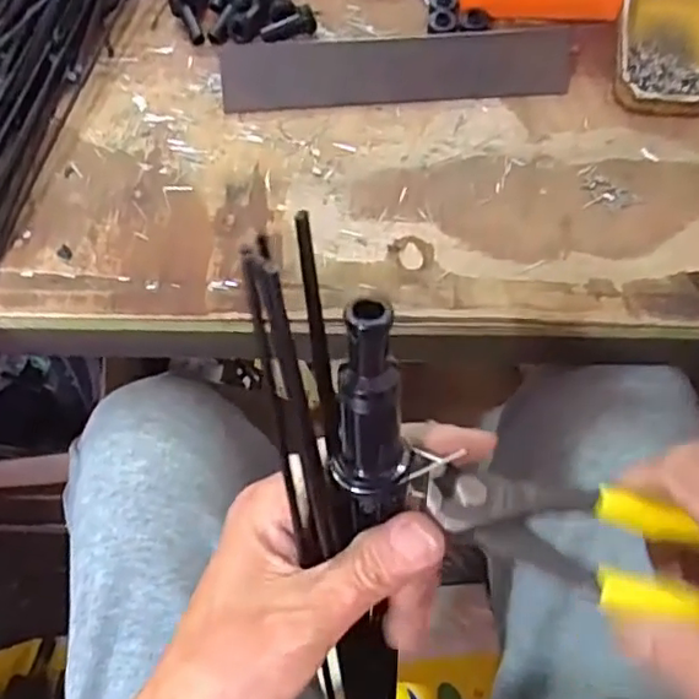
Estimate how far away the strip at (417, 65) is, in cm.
46.3
